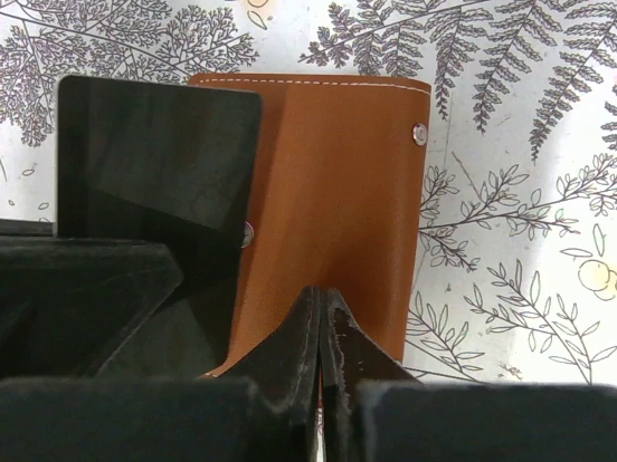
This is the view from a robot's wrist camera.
How far is the surface at [157, 350] beyond the surface at [40, 455] as seen from the camera? Answer in cm. Answer: ~9.9 centimeters
In this picture, how far from the camera is the card holder at pixel [339, 191]? Answer in cm. Answer: ~14.7 centimeters
Compare the depth of the surface at [111, 87] and the surface at [313, 37]. Which is farther? Answer: the surface at [313, 37]
what is distance of the surface at [205, 186] to the camera
Answer in cm. Answer: ~12.5 centimeters
What's the spatial distance between the card holder at pixel [339, 191] and the surface at [313, 37]? Answer in cm. Answer: ~5.8 centimeters
In three-dimensional space, how far apart are the surface at [157, 350] and the surface at [468, 378]? Answer in cm. Answer: ~9.6 centimeters
